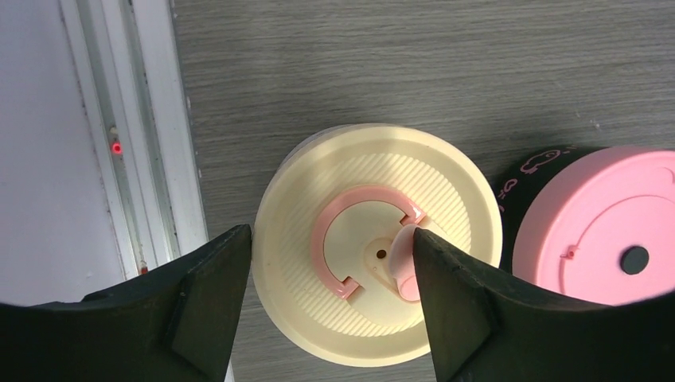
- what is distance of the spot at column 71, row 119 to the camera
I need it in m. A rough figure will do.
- 0.22 m.
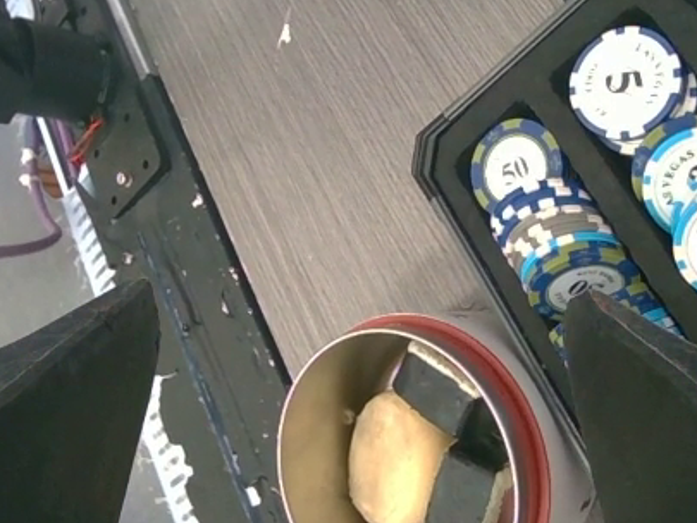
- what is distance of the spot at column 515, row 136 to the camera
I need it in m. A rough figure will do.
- 0.28 m.
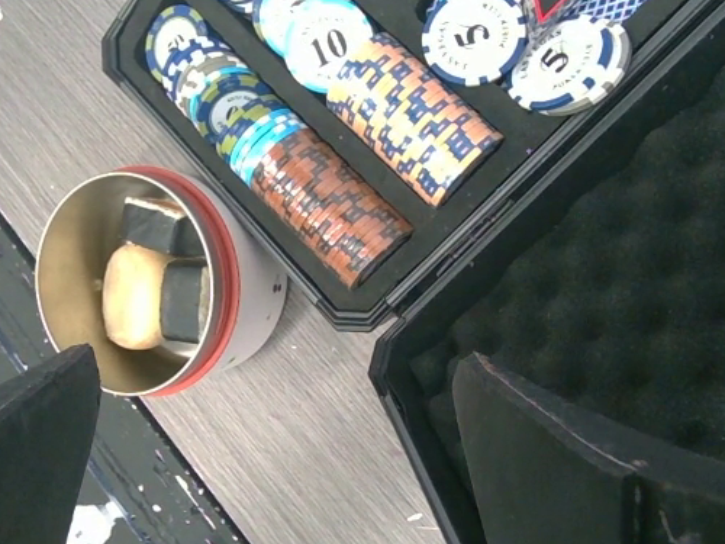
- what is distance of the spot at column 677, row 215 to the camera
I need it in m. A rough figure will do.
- 0.23 m.
